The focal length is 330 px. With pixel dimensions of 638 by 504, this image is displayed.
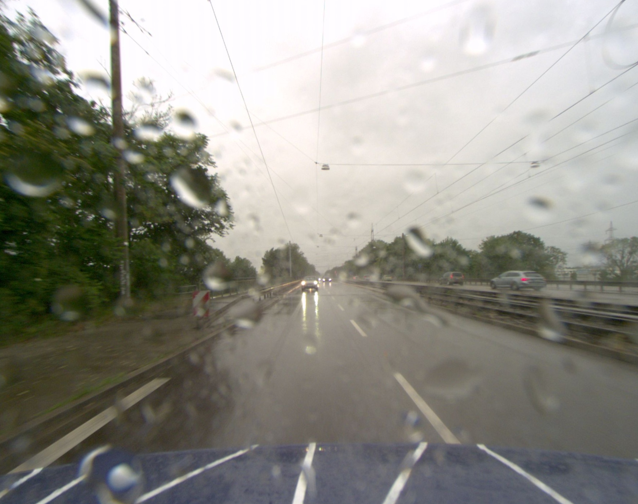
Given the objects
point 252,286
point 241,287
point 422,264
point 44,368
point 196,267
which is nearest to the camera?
point 44,368

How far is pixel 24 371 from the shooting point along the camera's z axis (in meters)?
5.58

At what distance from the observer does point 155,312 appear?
13268mm

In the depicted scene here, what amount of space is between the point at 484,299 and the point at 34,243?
18.1 metres

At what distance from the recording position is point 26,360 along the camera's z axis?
6.27m

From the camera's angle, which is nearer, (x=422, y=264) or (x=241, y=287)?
(x=241, y=287)

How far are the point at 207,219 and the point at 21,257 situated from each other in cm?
1444

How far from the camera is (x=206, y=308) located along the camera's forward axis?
30.6 feet

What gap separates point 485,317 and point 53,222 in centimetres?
1256

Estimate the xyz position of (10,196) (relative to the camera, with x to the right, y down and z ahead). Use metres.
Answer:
(-6.19, -1.09, 6.59)

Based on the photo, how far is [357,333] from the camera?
370 inches

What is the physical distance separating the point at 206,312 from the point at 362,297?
15.2m

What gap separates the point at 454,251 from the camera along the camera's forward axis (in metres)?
74.5

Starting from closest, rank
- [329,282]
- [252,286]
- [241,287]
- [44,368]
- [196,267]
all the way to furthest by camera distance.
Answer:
1. [44,368]
2. [196,267]
3. [241,287]
4. [252,286]
5. [329,282]

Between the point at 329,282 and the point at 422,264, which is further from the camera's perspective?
the point at 329,282

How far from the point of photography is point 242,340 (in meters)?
9.44

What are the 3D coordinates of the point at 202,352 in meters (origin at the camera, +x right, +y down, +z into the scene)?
(-2.70, 2.33, 7.37)

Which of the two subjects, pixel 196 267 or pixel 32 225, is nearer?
pixel 32 225

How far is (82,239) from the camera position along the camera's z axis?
10934 millimetres

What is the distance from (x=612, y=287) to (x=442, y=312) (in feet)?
54.7

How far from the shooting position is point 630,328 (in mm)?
8236

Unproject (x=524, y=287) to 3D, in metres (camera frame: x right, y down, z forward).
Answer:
(14.35, 2.56, 23.15)

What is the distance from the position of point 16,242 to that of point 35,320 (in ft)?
9.49
